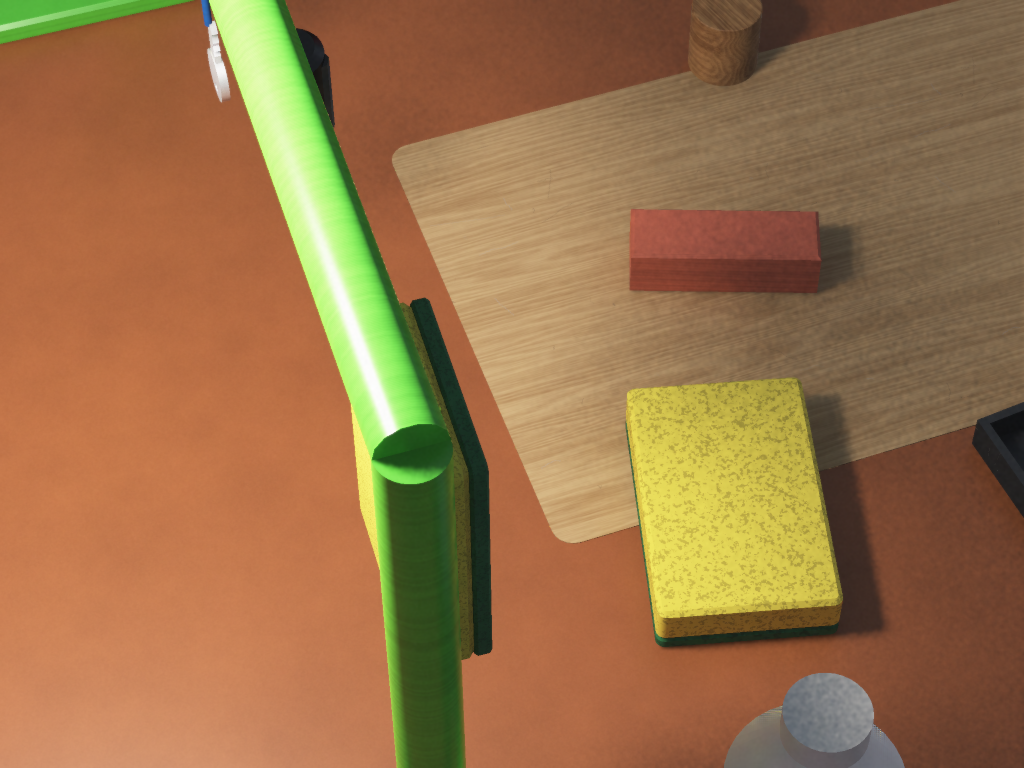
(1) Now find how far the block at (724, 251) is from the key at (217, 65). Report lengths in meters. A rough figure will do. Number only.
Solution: 0.26
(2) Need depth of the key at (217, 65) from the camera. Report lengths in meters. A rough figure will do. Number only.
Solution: 1.00
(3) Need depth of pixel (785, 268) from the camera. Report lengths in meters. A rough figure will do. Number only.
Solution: 1.14
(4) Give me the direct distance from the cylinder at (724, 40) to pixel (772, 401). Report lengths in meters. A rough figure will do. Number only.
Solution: 0.21
